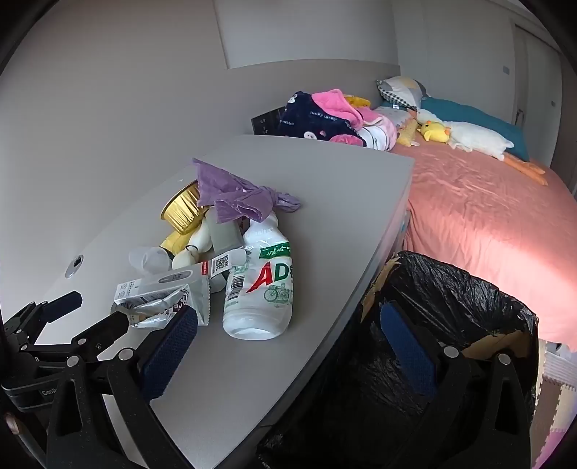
Seen from the camera, which is farther off, the surface at (253, 308) or the surface at (201, 167)?
surface at (201, 167)
What's the camera depth reading for the surface at (306, 204), in centimetres?
31.2
Camera-to-surface at (427, 279) range, in centimetres?
31.1
Quick one: depth of the surface at (358, 184), in centimetres?
33.3
